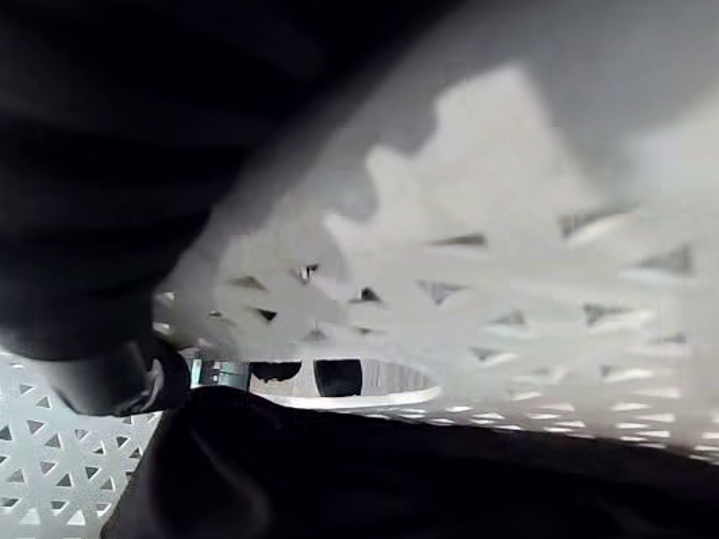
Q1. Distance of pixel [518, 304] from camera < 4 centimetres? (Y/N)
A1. N

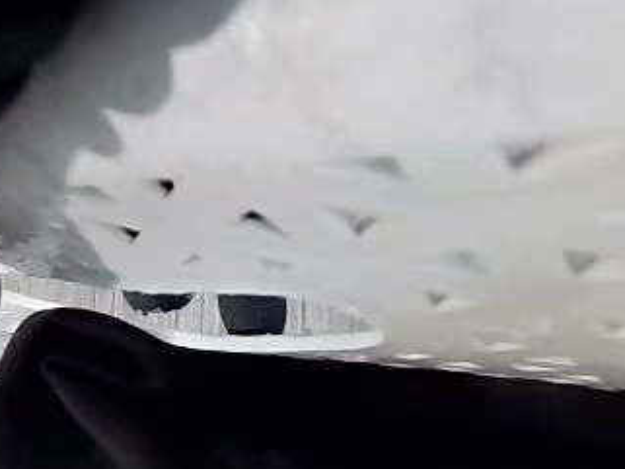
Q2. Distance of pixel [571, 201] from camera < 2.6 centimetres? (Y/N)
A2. N

